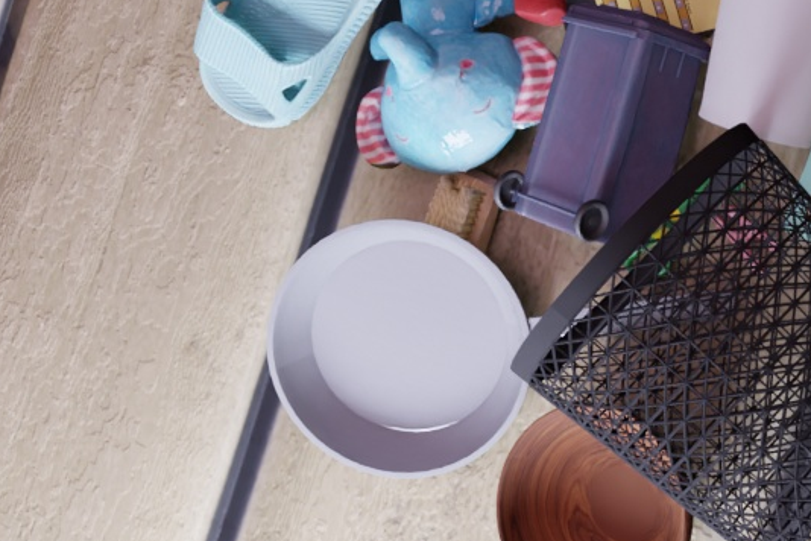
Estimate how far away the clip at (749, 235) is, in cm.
99.2
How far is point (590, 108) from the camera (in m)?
0.940
